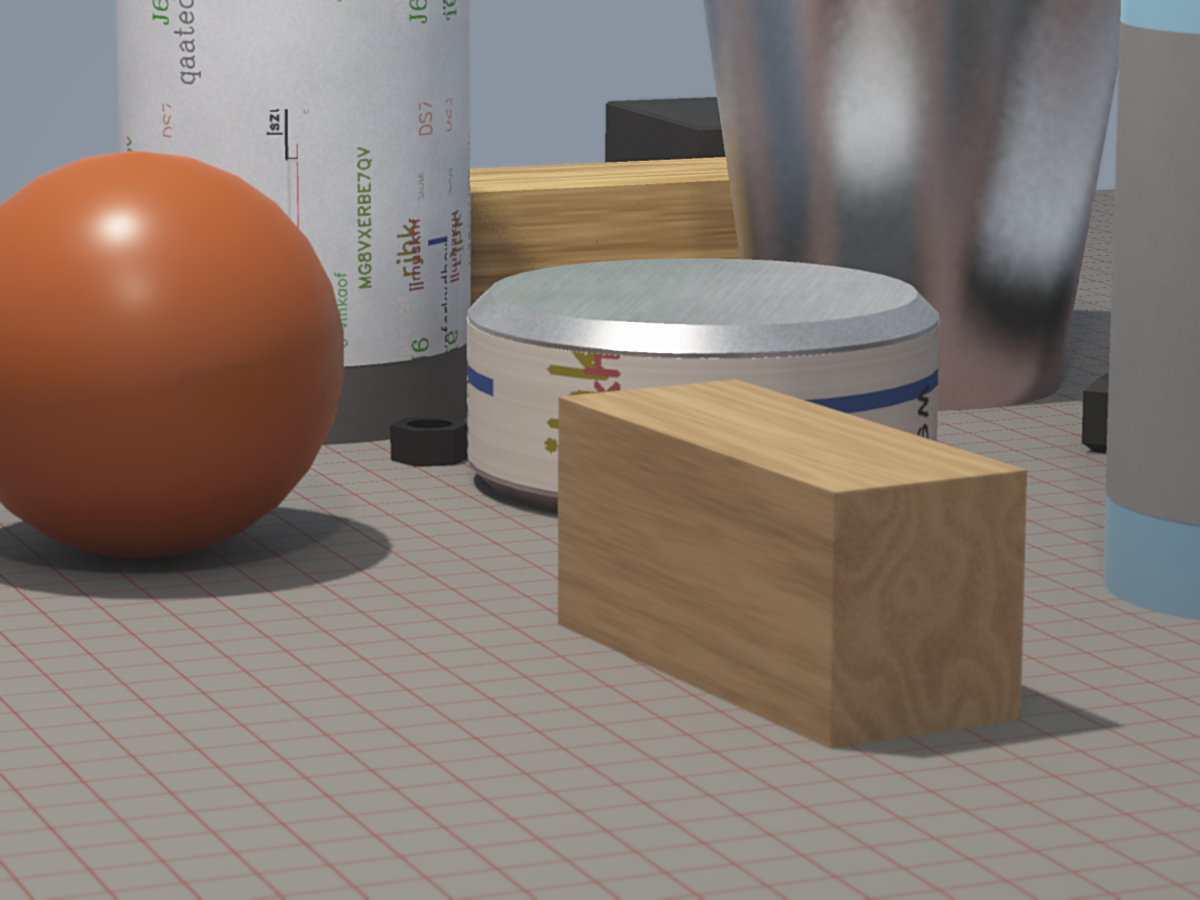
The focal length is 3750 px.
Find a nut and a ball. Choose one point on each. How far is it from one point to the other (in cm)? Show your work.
Nut: at (428, 441), depth ~ 69.2 cm
Ball: at (158, 354), depth ~ 58.4 cm
Difference in the image plane ~ 3.9 cm
Depth difference = 69.2 - 58.4 = 10.8 cm
Straight-line distance = sqrt(difference in the image plane**2 + depth difference**2) = sqrt(3.9**2 + 10.8**2) = 11.5 cm
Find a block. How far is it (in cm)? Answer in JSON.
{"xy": [794, 559], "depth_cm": 51.3}
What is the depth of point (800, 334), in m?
0.64
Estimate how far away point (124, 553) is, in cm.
60.9
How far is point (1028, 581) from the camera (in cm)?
60.5
